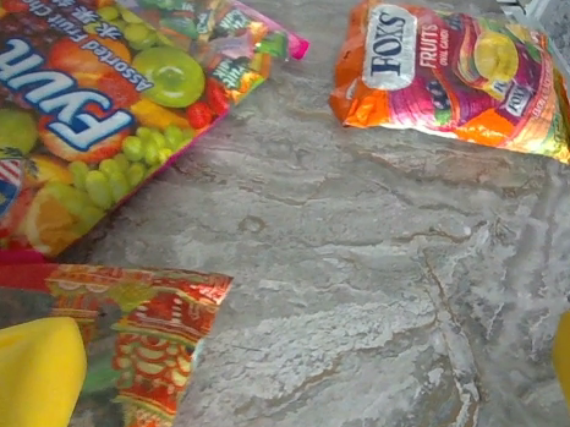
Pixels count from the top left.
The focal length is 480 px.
From the camera's view, which side of the large fruit-print packet at pixel column 69, row 96 faces away from the orange-pink packet at pixel column 460, row 77, right or left, so a sideways reach there won't hit the orange-pink packet at pixel column 460, row 77?
=> left
In the camera image, the large fruit-print packet at pixel column 69, row 96 is absent from which side of the orange-pink packet at pixel column 460, row 77: right or left?
=> right
